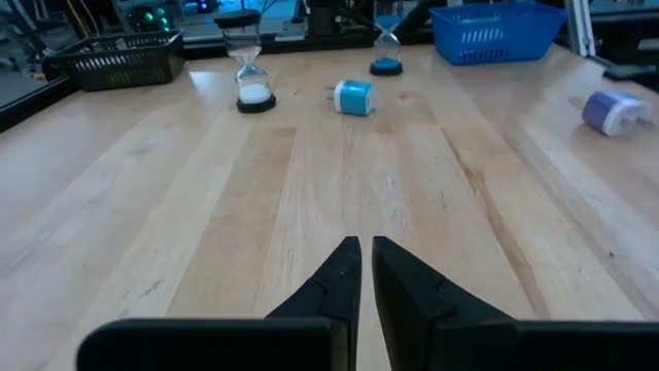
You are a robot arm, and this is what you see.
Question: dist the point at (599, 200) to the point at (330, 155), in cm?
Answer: 20 cm.

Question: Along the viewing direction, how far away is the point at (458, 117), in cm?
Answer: 33 cm.

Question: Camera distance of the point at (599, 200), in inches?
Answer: 9 in.

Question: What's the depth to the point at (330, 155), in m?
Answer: 0.29 m.

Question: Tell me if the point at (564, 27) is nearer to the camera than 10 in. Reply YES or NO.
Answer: NO.

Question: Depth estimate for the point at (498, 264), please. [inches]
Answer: 7 in.

